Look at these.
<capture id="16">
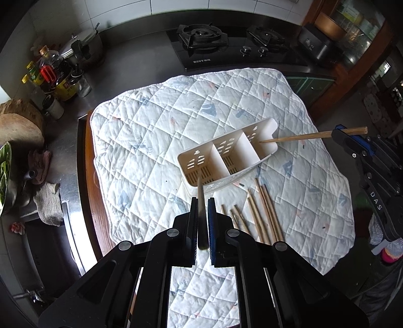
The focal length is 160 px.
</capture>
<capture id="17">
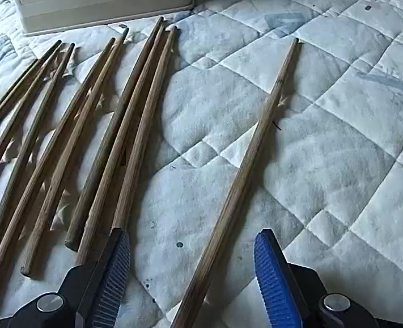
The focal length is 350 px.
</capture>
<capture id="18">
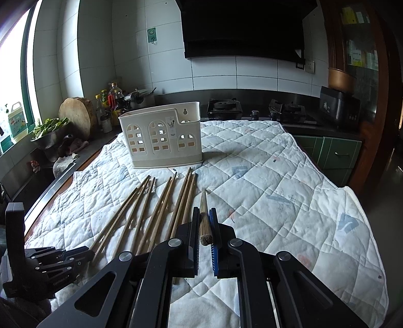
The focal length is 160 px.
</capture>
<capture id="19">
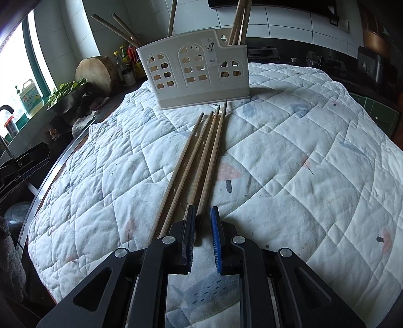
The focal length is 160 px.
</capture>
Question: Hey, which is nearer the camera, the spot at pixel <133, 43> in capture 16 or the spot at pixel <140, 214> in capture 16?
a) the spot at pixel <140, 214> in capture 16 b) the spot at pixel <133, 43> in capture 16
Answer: a) the spot at pixel <140, 214> in capture 16

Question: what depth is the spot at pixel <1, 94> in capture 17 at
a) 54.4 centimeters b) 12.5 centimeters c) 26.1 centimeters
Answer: c) 26.1 centimeters

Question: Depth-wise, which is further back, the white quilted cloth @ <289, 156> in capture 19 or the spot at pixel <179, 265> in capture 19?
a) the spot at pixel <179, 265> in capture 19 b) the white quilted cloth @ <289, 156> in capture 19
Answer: b) the white quilted cloth @ <289, 156> in capture 19

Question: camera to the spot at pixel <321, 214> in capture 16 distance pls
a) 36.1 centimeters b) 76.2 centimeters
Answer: a) 36.1 centimeters

